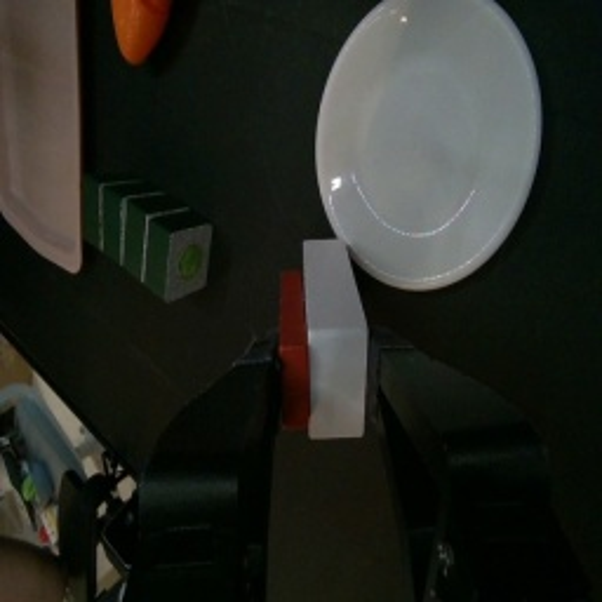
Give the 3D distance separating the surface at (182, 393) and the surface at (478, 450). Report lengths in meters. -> ~0.246 meters
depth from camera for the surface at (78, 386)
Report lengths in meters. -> ~0.372 meters
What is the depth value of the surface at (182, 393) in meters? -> ~0.280 meters
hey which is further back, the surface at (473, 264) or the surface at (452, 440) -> The surface at (473, 264)
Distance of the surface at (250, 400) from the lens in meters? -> ~0.092 meters
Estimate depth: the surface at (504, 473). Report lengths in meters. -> ~0.071 meters
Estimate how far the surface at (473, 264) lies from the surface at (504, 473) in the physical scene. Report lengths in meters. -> ~0.091 meters
